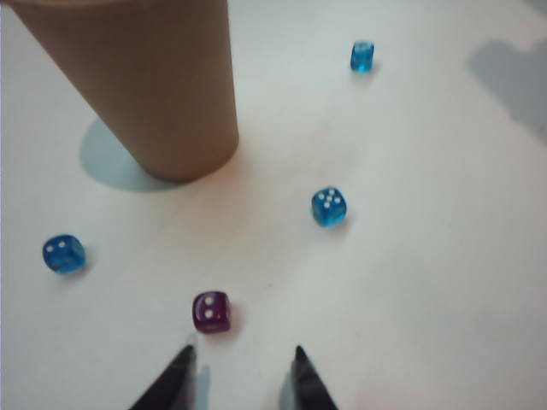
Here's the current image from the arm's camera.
Question: Suppose you drive the end effector forward by 3 centimeters. Would you still come up short of the blue die at pixel (63, 252)? Answer yes or no.
Answer: yes

Question: To get my fingers lined up with the blue die at pixel (63, 252), which way and how far do I move sideways? Roughly is fine.
Answer: left 8 centimeters

Question: Does the hand's line of travel pass the purple die at pixel (211, 305) at a distance of 1 centimeter or less? Answer yes or no.
Answer: no

Question: how far forward must the claw go to be level with the purple die at pixel (211, 305)
Roughly is fine.
Answer: 4 centimeters

